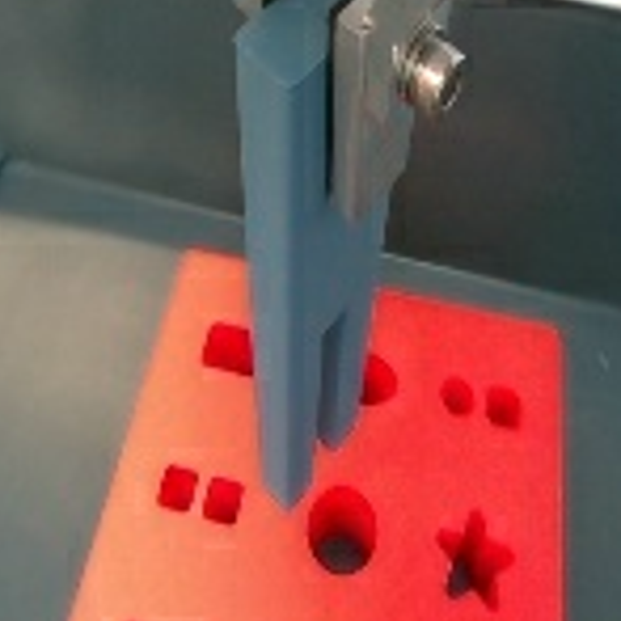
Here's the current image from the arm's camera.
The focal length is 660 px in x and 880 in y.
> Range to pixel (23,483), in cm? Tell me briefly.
About 40.0 cm.
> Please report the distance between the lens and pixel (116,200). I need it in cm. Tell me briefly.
Roughly 50.0 cm.
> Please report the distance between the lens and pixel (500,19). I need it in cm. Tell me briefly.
About 37.9 cm from the camera.
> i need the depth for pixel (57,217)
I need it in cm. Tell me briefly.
Approximately 49.3 cm.
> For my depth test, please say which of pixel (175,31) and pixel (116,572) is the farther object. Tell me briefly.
It's pixel (175,31).
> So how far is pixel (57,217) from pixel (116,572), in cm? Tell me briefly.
About 24.5 cm, straight-line.
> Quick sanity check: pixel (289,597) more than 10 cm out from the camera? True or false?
True.
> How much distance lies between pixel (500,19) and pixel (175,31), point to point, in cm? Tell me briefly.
Close to 20.6 cm.
